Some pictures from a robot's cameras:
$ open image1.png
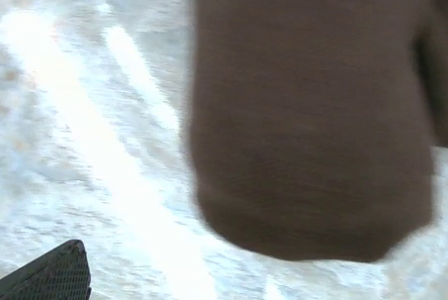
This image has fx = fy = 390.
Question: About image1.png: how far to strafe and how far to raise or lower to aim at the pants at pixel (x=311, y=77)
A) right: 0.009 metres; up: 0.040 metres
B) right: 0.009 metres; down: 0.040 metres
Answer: A) right: 0.009 metres; up: 0.040 metres

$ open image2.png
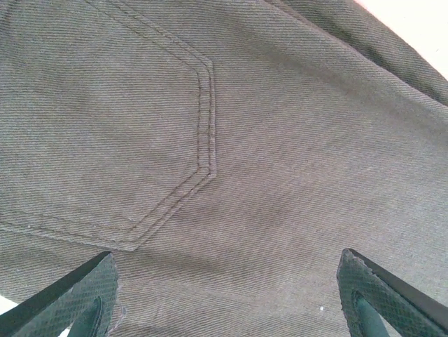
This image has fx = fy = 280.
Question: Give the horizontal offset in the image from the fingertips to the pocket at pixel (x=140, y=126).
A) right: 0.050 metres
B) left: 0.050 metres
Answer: B) left: 0.050 metres

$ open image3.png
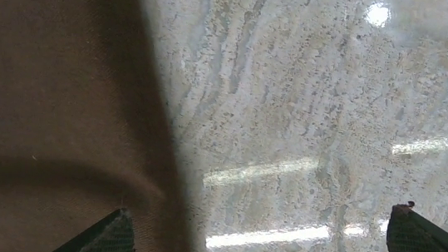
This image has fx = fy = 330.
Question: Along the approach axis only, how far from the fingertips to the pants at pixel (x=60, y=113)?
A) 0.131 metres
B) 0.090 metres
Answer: B) 0.090 metres

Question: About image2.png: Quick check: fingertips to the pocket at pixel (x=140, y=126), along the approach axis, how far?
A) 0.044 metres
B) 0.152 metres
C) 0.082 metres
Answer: C) 0.082 metres

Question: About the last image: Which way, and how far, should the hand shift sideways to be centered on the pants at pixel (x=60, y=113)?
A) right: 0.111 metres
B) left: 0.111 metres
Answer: B) left: 0.111 metres

